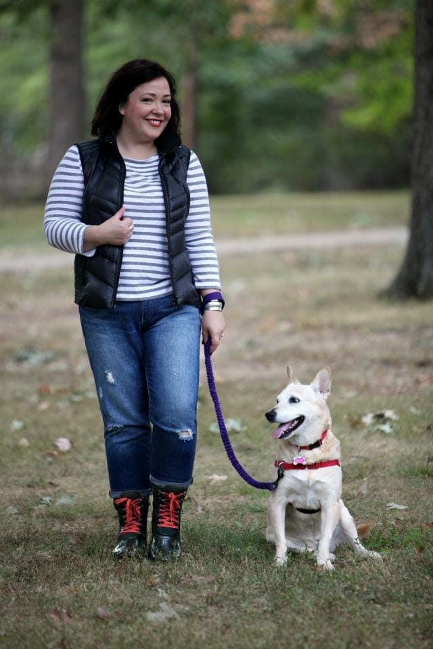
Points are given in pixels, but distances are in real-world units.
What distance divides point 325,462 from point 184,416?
0.64 m

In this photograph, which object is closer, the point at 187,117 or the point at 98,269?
the point at 98,269

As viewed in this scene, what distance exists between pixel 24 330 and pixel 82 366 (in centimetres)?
397

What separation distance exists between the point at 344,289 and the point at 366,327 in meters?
4.43

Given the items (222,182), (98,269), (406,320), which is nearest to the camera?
(98,269)

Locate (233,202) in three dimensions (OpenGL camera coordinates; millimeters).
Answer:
(398, 2930, -45031)

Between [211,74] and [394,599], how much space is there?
5554 centimetres

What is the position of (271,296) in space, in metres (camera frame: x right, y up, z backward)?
(0.70, 0.36, -23.97)

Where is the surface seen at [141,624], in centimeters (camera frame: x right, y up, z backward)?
(-28, -111, -696)

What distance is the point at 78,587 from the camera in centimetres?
774

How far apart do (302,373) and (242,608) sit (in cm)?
875

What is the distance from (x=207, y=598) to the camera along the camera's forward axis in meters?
7.45

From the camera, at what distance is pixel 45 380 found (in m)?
17.1

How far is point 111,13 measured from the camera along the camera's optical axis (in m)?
39.4

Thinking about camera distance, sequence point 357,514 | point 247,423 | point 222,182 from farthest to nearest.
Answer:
1. point 222,182
2. point 247,423
3. point 357,514

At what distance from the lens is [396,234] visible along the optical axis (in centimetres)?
3266

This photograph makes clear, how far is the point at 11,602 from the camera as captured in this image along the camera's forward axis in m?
7.48

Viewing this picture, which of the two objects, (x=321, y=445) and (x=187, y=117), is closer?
(x=321, y=445)

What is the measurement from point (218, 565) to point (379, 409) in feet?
18.2

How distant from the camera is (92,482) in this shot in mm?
11414

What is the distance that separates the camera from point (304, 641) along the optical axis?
6574 millimetres

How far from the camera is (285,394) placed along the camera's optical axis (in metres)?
8.23

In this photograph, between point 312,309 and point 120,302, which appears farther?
point 312,309
